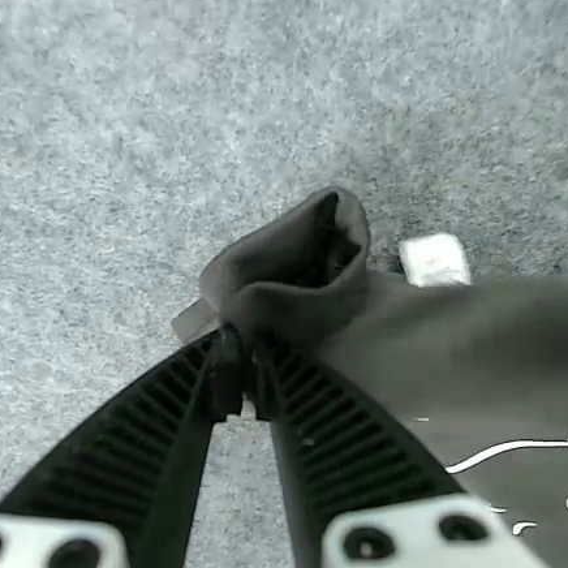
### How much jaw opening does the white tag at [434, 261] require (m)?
0.019

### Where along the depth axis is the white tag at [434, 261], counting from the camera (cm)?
17.2

